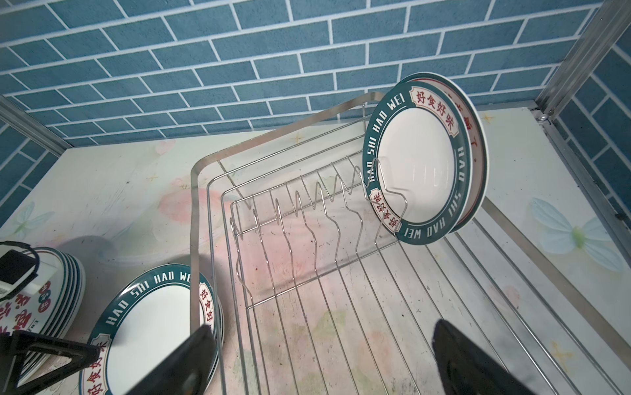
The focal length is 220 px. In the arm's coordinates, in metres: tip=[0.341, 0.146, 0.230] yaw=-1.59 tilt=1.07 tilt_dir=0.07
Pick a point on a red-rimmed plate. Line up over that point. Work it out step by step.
Red-rimmed plate: pixel (480, 147)
Where the gripper would land: (348, 356)
Gap right in the image ≈ 0.136 m
Gap up in the image ≈ 0.139 m
Image right, in the arm's axes = (cos(yaw), sin(yaw)) = (cos(-1.59), sin(-1.59)) = (-0.019, -1.000)
Image up, in the arm's axes = (-sin(yaw), cos(yaw)) = (1.000, -0.019)
Move = gap right · image right + gap up · image up = 0.136 · (-0.019, -1.000) + 0.139 · (1.000, -0.019) = (0.136, -0.139) m
New position = tip + move = (0.341, 0.146) + (0.136, -0.139) = (0.477, 0.007) m
Distance to move = √(0.136² + (-0.139)²) = 0.194 m
Already lined up (within 0.02 m)? 0.194 ≥ 0.02, so no
